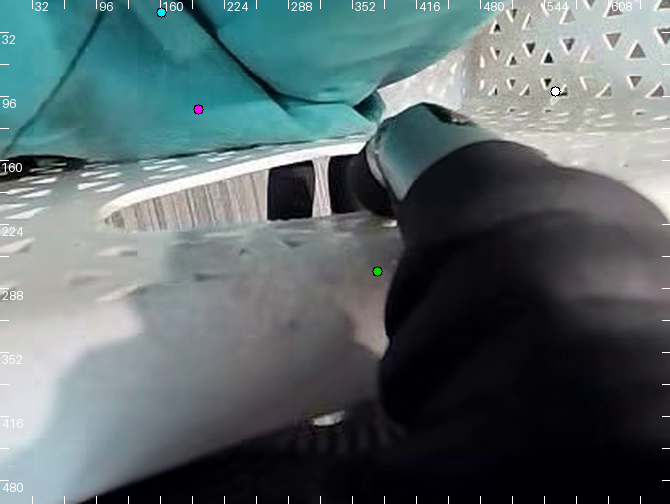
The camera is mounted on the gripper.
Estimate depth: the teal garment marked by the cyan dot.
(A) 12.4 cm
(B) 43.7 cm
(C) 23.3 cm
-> A
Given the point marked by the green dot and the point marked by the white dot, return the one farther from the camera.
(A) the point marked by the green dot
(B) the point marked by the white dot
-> B
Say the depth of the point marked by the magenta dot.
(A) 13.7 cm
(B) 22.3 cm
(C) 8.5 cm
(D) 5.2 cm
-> A
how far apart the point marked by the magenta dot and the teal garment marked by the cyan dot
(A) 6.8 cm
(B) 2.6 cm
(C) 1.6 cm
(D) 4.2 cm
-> B
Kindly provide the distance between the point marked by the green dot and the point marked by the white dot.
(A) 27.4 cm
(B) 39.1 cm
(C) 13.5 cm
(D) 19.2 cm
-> D
